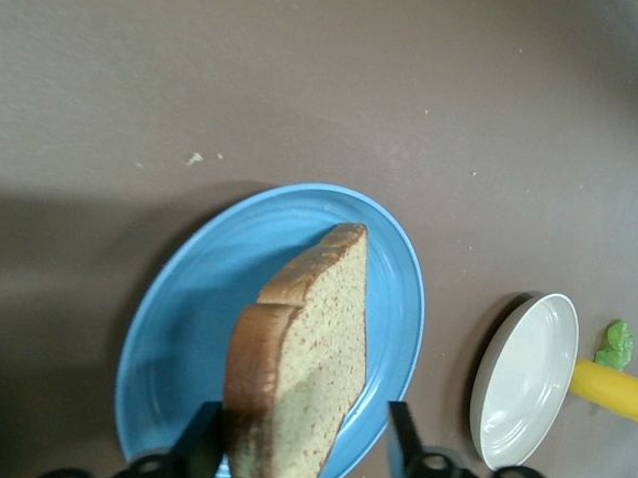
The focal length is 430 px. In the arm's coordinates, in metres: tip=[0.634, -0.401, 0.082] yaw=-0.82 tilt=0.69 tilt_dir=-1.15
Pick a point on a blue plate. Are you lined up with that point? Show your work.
Blue plate: pixel (186, 321)
Spot straight below the gripper: (305, 420)
Offset right in the picture ≈ -0.017 m
Offset up in the picture ≈ 0.020 m
Picture right, in the arm's axes = (cos(yaw), sin(yaw)) = (cos(-0.82), sin(-0.82)) = (0.682, -0.731)
Picture up, in the arm's axes = (-sin(yaw), cos(yaw)) = (0.731, 0.682)
Move = offset right × picture right + offset up × picture up = -0.017 × (0.682, -0.731) + 0.020 × (0.731, 0.682) = (0.003, 0.026) m
Target = tip + move = (0.634, -0.401) + (0.003, 0.026) = (0.637, -0.375) m
Length of the move = √(0.003² + 0.026²) = 0.026 m
Lined up (within 0.02 m)? 0.026 ≥ 0.02, so no
